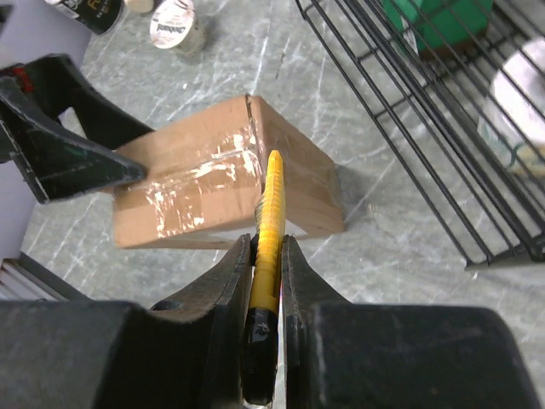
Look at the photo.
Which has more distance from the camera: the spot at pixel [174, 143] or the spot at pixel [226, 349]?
the spot at pixel [174, 143]
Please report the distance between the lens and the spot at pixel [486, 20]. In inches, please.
14.1 in
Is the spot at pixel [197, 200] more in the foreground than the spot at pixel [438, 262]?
yes
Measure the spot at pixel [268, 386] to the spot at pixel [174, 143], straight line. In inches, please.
9.4 in
